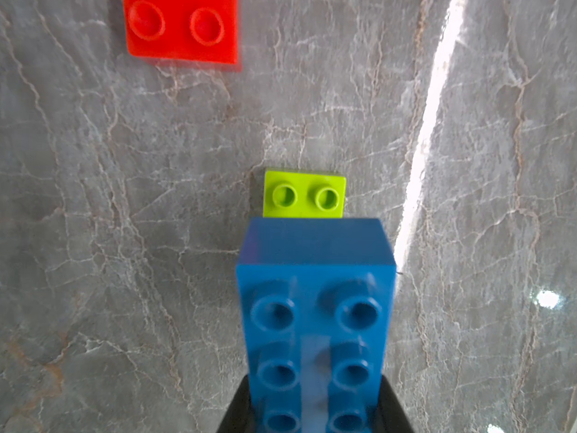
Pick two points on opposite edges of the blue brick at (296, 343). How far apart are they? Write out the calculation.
True size ≈ 3.1 cm
Edge pixels: (245, 343), (385, 343)
Size in pixels = 385 - 245 = 140 px
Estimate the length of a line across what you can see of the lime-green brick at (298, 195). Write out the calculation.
True size ≈ 3.0 cm
Edge pixels: (264, 193), (344, 198)
Size in pixels = sqrt((344 - 264)^2 + (198 - 193)^2) = 80 px
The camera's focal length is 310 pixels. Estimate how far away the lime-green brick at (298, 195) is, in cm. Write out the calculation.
Depth = focal length * true size / size in pixels = 310 * 3.0 / 80 = 11.6 cm
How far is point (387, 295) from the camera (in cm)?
6.5
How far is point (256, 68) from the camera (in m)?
0.111
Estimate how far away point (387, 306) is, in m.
0.066
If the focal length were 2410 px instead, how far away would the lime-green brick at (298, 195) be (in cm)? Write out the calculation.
Depth = focal length * true size / size in pixels = 2410 * 3.0 / 80 = 90.4 cm
